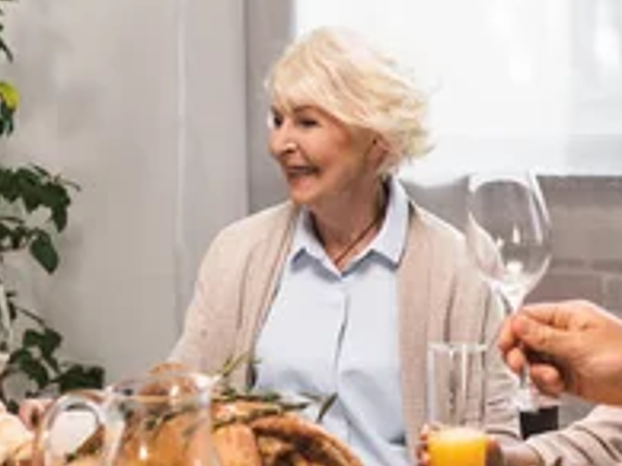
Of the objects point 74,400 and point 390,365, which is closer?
point 74,400

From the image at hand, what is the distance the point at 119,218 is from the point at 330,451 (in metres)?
2.72

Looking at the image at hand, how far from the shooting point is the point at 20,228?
486cm

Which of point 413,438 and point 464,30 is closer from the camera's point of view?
point 413,438

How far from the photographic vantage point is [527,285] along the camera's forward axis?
2449mm

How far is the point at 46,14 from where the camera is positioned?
4.96 meters

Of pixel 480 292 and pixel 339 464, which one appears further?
pixel 480 292

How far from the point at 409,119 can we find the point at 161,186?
147 centimetres

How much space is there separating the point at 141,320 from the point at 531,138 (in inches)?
40.0

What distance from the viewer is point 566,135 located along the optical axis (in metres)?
4.52

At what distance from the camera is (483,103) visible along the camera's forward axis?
15.1 ft

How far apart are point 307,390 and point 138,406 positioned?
1.68m

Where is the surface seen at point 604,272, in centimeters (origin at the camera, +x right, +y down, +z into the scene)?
(59, 8, 450)

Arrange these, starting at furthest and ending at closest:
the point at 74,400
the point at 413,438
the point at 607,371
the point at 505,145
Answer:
the point at 505,145 > the point at 413,438 > the point at 607,371 > the point at 74,400

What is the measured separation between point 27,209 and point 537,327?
261 cm

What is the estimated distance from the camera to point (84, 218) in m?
5.02

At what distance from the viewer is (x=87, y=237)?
16.5 ft

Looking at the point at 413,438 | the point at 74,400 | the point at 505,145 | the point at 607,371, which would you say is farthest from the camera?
the point at 505,145

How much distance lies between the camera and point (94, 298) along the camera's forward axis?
199 inches

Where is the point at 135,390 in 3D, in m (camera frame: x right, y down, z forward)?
(-0.14, 0.13, 1.78)

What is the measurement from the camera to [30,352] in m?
4.92

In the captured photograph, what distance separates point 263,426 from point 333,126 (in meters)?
1.29

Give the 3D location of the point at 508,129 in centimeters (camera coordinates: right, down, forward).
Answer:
(41, -21, 458)
